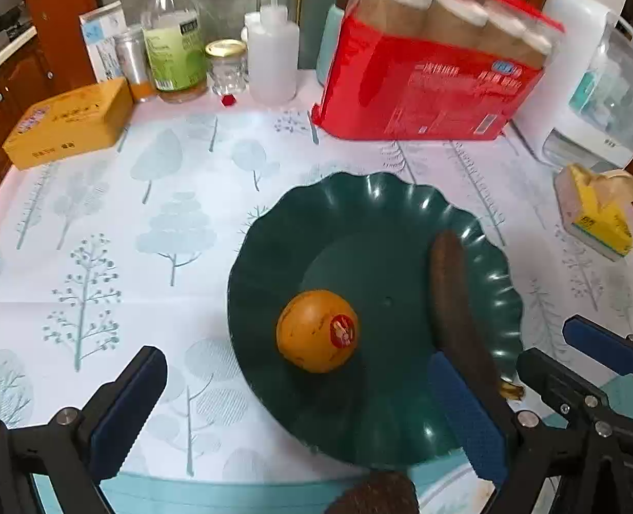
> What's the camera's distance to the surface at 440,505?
about 16.9 centimeters
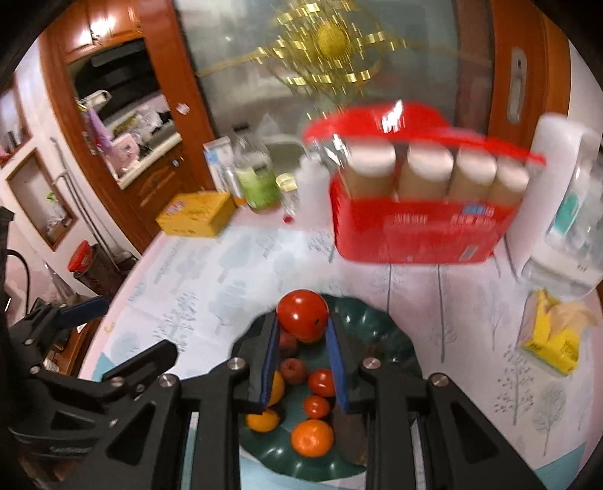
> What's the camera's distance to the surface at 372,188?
about 23.0 centimeters
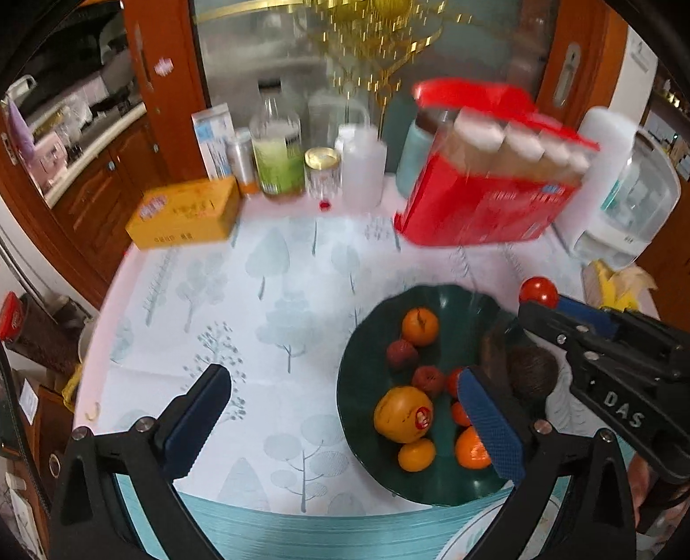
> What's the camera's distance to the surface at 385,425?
about 19.6 centimeters
